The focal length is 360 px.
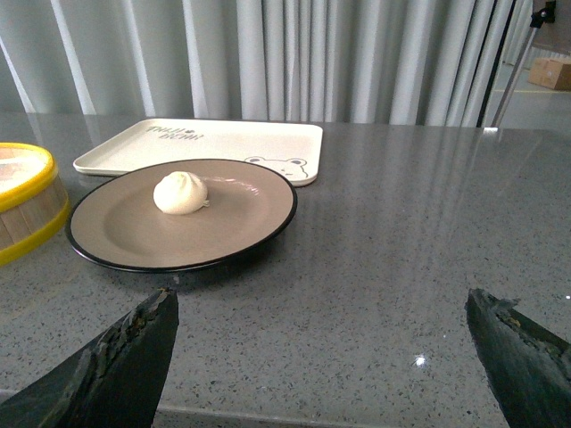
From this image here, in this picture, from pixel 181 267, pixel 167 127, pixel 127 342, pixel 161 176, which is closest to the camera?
pixel 127 342

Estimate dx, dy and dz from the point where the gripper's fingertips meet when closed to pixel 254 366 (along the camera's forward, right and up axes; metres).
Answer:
(0.151, -0.030, -0.083)

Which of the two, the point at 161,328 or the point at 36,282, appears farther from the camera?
the point at 36,282

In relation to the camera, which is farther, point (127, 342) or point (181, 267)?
point (181, 267)

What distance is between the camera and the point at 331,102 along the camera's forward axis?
760 millimetres

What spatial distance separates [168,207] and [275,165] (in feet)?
0.75

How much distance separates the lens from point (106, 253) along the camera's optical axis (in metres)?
0.29

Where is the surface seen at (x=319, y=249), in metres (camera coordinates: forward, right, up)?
(0.377, 0.036, -0.033)

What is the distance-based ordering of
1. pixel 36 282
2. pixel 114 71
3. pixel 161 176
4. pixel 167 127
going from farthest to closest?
pixel 114 71, pixel 167 127, pixel 161 176, pixel 36 282

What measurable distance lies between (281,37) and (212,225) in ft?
1.64

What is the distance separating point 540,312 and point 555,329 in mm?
19

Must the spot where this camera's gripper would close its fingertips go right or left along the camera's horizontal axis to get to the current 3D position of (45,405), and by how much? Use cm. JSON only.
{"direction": "left", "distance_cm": 4.8}

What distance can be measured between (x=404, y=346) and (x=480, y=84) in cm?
66.1

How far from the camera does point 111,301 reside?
1.011 ft

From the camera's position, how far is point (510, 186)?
0.51m

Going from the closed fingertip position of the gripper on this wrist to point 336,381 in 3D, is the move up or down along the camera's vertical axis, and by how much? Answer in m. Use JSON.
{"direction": "down", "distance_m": 0.089}

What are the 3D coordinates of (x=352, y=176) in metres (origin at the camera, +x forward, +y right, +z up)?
(0.541, 0.102, 0.064)

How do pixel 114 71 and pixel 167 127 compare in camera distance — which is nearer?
pixel 167 127

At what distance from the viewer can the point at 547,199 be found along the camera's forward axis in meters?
0.47

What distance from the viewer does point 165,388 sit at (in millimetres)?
237

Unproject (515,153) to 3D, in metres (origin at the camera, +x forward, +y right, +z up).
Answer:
(0.628, 0.409, 0.115)

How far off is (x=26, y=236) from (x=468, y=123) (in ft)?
2.66

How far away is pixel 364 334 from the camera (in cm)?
27.6

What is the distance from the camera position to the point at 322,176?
0.54m

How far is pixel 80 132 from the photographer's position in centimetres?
73.0

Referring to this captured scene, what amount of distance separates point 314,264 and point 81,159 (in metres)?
0.43

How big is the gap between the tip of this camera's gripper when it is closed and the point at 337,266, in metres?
0.26
